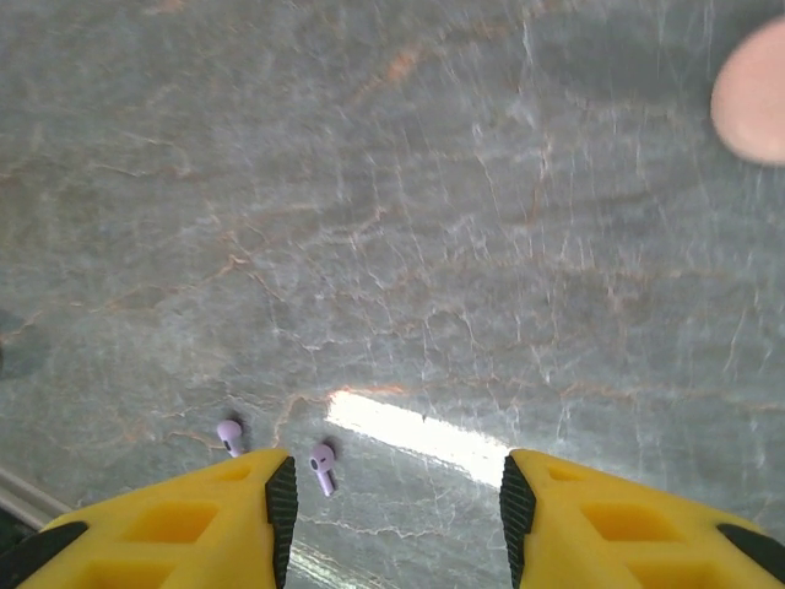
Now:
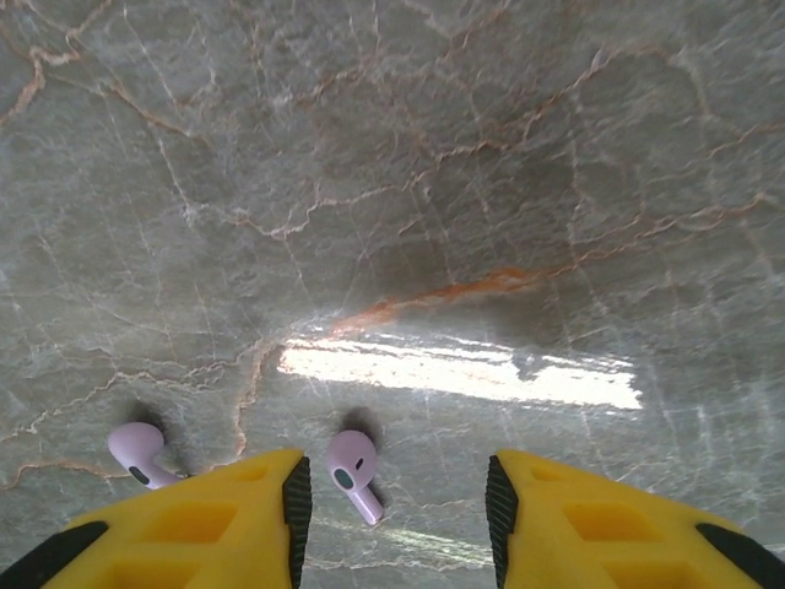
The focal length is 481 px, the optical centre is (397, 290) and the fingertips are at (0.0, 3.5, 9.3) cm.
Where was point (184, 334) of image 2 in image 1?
[261, 383]
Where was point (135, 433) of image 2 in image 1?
[230, 426]
